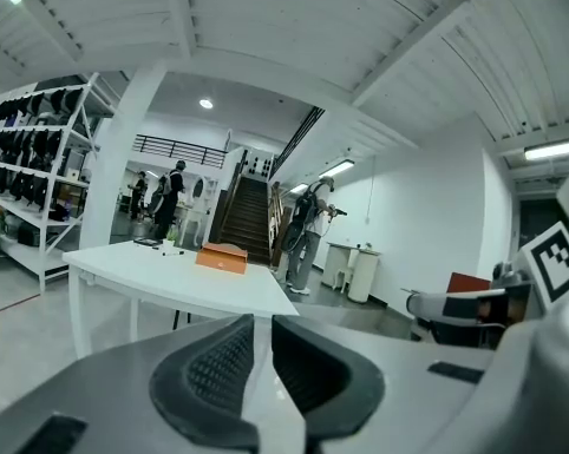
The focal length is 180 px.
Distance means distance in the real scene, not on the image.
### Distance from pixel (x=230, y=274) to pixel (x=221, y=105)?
8.16 meters

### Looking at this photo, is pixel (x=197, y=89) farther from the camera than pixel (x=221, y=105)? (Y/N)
N

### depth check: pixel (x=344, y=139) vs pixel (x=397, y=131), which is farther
pixel (x=344, y=139)

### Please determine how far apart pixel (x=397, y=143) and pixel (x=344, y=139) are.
0.97 meters

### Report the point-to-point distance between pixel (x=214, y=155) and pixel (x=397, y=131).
7.21 meters

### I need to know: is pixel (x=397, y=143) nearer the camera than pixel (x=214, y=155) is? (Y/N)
Y

